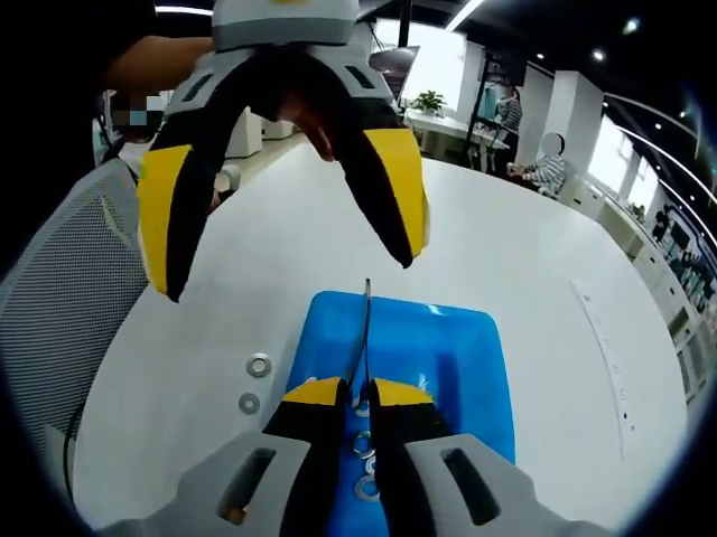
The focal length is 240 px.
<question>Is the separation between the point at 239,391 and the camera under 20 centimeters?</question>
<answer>Yes.</answer>
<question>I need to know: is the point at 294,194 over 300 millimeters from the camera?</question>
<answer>Yes.</answer>
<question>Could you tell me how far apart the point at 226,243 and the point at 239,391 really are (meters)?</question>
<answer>0.183 meters.</answer>
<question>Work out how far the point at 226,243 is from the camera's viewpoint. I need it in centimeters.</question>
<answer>25.3 centimeters.</answer>
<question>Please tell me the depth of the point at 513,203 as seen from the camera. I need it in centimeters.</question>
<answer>45.8 centimeters.</answer>
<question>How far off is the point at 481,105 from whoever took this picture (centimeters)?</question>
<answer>121.6 centimeters.</answer>
